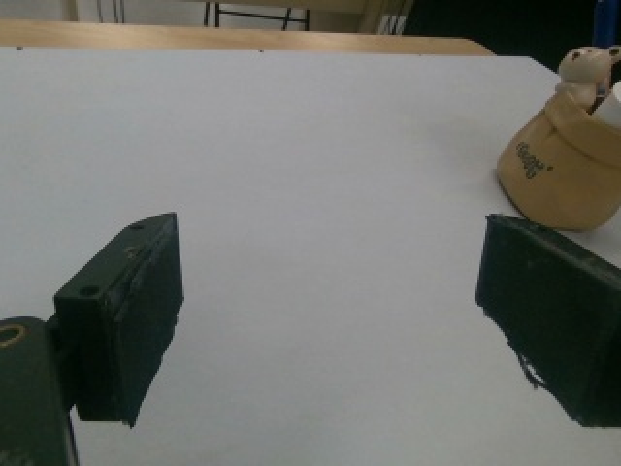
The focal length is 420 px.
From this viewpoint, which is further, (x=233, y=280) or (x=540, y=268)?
(x=233, y=280)

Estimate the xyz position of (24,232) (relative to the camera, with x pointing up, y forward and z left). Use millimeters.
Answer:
(0, 193, 137)

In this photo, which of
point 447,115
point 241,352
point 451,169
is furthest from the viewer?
point 447,115

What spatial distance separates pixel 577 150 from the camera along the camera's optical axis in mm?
266

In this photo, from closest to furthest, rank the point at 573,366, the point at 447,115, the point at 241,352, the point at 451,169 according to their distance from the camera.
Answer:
the point at 573,366 < the point at 241,352 < the point at 451,169 < the point at 447,115

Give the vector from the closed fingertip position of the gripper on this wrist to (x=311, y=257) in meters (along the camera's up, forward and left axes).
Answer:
(-0.011, 0.117, 0.003)

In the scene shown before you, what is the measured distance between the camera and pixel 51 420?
1.80 inches

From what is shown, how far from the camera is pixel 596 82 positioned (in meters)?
0.274

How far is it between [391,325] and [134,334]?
15.8 cm

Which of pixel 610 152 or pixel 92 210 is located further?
pixel 610 152

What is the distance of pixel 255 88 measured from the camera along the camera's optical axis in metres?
0.349

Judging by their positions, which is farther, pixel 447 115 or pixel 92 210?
pixel 447 115

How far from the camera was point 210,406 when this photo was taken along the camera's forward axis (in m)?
0.160

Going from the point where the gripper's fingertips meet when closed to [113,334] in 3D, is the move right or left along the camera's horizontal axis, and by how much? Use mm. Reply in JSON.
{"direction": "left", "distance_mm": 34}

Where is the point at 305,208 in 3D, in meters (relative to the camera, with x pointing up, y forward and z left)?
(0.015, 0.256, 0.003)

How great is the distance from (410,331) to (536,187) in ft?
0.501

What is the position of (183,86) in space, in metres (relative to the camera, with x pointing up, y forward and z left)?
(0.114, 0.323, 0.099)

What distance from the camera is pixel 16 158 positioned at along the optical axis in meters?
0.227

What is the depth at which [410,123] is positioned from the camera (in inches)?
14.53

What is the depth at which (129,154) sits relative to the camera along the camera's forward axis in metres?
0.252

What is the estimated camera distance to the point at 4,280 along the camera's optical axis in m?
0.174

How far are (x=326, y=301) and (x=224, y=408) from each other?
0.073 metres

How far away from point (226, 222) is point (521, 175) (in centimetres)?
20.8

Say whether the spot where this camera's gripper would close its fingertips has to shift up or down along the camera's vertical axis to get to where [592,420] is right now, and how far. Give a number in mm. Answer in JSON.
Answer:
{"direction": "down", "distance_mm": 30}

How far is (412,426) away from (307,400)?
45mm

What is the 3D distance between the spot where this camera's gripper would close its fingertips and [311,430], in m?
0.091
